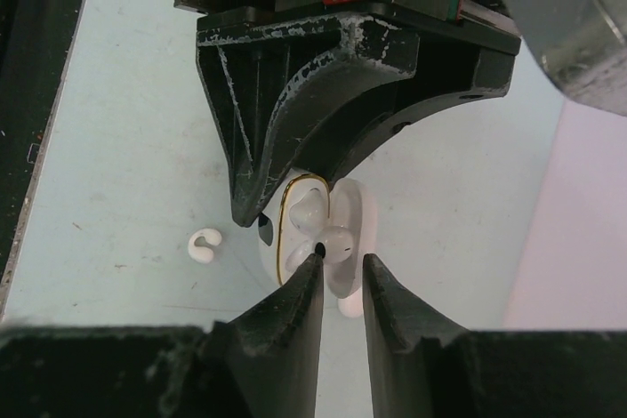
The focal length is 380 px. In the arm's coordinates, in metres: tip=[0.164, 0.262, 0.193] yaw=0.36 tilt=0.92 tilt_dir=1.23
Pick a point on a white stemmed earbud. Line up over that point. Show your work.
White stemmed earbud: at (202, 253)
Where the gripper would land: (328, 254)
Error right in the image ≈ 0.007 m (measured parallel to the ground, though from here the point appears left of the landing spot)
Error up in the image ≈ -0.046 m
Image right, in the arm's axes = (cos(yaw), sin(yaw)) = (cos(0.36), sin(0.36)) = (0.936, 0.352)
Image up, in the arm's axes = (-sin(yaw), cos(yaw)) = (-0.352, 0.936)
Move = error right * image right + error up * image up = 0.007 * (0.936, 0.352) + (-0.046) * (-0.352, 0.936) = (0.023, -0.041) m
New position = tip + move = (0.164, 0.262) + (0.023, -0.041) = (0.187, 0.221) m
Length of the move = sqrt(0.023^2 + (-0.041)^2) = 0.047 m
Lined up to begin with (within 0.02 m)? 0.047 >= 0.02, so no
